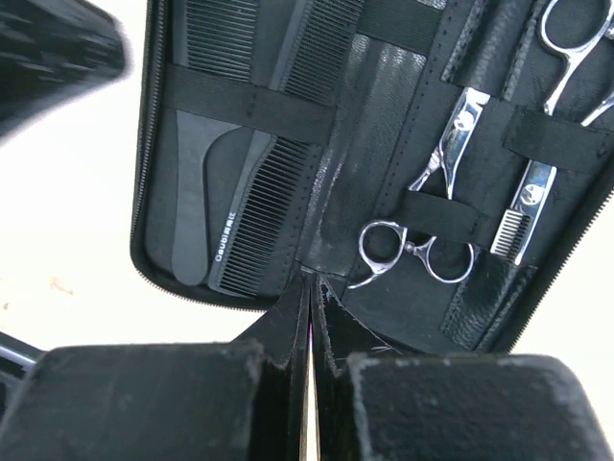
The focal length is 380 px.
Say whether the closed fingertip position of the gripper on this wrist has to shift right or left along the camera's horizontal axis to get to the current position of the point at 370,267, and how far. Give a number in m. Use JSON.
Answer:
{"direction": "right", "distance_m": 0.030}

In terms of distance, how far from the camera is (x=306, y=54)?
0.168 metres

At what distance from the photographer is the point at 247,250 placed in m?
0.201

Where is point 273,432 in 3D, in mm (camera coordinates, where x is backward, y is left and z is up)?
(-52, 6, -27)

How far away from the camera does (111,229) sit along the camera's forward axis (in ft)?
0.771

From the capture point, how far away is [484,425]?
0.030 m

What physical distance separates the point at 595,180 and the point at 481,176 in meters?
0.045

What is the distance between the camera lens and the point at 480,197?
174 millimetres

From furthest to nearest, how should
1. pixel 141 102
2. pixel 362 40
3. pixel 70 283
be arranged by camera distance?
pixel 70 283 → pixel 141 102 → pixel 362 40

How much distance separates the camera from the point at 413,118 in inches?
6.60

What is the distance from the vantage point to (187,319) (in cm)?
24.9

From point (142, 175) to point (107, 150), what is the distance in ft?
0.141

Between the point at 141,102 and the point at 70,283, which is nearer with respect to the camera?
the point at 141,102

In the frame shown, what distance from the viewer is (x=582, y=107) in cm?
14.9

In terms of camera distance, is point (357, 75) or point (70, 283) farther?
point (70, 283)

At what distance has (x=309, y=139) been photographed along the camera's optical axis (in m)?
0.180

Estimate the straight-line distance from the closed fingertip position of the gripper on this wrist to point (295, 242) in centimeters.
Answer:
4.9

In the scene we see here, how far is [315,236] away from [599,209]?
12.6cm

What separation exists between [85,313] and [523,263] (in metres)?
0.280

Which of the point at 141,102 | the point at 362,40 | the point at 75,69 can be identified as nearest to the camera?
the point at 75,69

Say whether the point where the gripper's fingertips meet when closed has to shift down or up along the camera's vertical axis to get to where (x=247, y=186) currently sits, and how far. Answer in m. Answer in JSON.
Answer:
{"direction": "up", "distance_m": 0.043}

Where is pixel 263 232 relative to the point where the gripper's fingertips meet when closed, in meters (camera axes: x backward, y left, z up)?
(-0.047, 0.025, 0.020)

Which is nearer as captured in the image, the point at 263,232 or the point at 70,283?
the point at 263,232

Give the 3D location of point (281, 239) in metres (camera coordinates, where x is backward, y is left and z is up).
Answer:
(-0.195, 0.017, -0.002)

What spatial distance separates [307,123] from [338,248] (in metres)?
0.064

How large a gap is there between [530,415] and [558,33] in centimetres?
16.4

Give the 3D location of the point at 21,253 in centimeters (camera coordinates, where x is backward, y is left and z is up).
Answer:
(-25.9, 20.3, -1.1)
